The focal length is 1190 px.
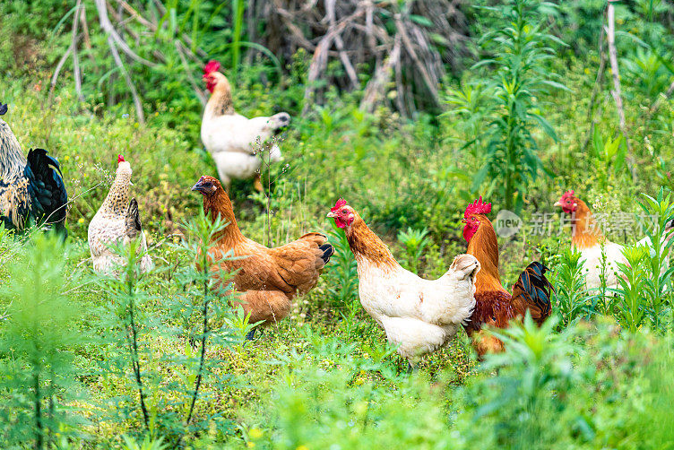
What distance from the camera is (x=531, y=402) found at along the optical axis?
12.9ft

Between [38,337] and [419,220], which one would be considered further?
[419,220]

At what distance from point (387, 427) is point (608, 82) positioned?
948cm

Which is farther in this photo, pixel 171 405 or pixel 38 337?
pixel 171 405

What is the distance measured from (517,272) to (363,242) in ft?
6.97

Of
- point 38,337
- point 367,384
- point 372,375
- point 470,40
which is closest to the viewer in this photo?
point 38,337

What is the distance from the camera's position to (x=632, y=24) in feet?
50.1

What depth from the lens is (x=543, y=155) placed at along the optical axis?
38.9 ft

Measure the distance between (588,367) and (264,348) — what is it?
3.20m

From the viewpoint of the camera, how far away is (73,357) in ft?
16.8

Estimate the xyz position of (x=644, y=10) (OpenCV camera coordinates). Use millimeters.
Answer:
(3868, -2697, 14952)

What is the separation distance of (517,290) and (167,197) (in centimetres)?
440

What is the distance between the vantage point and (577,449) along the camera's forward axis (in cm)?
407

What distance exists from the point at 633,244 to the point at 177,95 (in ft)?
21.9

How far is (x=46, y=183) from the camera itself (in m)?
8.37

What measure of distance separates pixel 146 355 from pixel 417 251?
11.0 ft

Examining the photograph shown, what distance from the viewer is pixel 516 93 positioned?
8.87m

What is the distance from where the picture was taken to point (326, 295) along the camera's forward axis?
8751mm

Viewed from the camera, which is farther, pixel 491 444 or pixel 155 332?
pixel 155 332

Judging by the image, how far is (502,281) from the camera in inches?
337

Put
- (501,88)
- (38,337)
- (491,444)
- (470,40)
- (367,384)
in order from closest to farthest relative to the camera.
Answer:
(491,444)
(38,337)
(367,384)
(501,88)
(470,40)

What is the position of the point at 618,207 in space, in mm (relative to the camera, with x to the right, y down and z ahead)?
(2124, -132, 8970)

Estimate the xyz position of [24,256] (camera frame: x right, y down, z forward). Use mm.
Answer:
(-1608, 164, 6128)
